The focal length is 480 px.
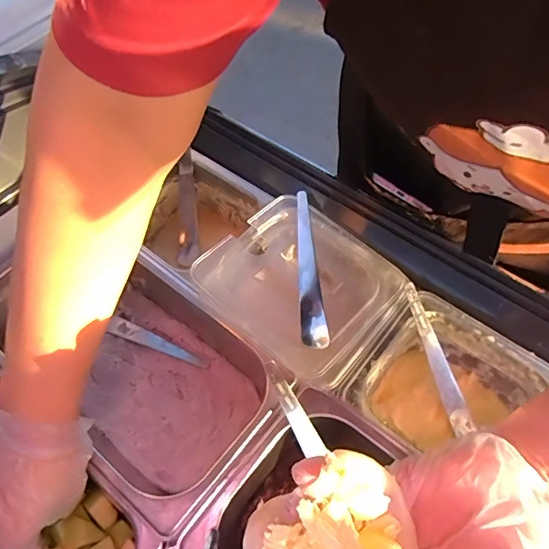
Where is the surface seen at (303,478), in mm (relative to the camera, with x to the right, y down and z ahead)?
(16, 108, 254)

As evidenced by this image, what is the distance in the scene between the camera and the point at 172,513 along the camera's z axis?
0.389 metres

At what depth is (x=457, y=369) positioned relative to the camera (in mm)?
521

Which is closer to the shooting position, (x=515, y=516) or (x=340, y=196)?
(x=515, y=516)

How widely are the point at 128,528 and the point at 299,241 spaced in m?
0.327

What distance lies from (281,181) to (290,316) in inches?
7.14

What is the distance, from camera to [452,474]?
0.899 feet

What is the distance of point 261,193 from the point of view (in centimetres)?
57.2

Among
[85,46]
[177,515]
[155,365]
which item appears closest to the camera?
[85,46]

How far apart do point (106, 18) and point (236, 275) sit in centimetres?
31.7

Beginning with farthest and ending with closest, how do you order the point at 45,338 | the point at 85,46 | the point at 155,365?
the point at 155,365 > the point at 45,338 > the point at 85,46

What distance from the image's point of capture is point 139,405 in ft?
1.681

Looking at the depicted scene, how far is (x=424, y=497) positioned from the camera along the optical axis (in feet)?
0.905

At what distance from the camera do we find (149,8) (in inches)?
8.93

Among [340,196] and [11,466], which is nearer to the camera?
[11,466]

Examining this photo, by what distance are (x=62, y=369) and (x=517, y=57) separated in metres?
0.325

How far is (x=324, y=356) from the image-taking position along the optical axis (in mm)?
446

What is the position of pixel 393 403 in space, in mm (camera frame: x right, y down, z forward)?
(125, 136, 504)

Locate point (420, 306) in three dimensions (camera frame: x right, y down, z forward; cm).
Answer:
(14.6, 3.2, 47.9)

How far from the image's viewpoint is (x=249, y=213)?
603 mm

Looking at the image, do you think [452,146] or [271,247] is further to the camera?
[271,247]

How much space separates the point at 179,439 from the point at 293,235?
0.820 feet

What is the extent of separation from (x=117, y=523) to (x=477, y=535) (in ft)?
1.093
